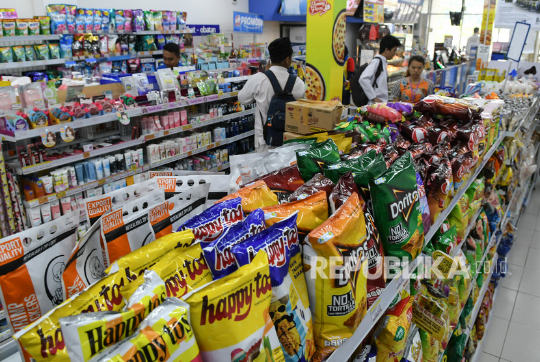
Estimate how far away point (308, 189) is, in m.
1.373
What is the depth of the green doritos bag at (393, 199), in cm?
133.7
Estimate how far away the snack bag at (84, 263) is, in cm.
101.5
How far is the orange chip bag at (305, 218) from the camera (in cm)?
118.8
